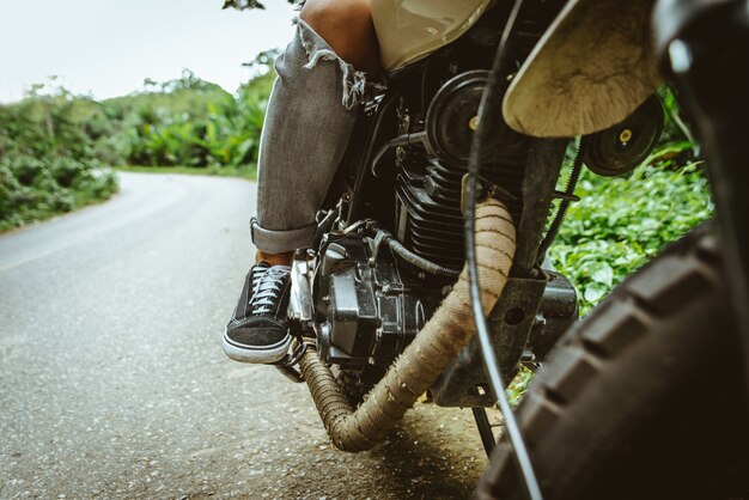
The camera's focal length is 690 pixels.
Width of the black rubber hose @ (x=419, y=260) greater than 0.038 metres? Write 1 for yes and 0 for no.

0

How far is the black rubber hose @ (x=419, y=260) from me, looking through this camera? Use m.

1.14

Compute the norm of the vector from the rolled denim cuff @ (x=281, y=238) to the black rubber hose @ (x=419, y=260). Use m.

0.37

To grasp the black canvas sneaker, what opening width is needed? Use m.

0.11

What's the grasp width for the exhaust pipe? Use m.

0.06

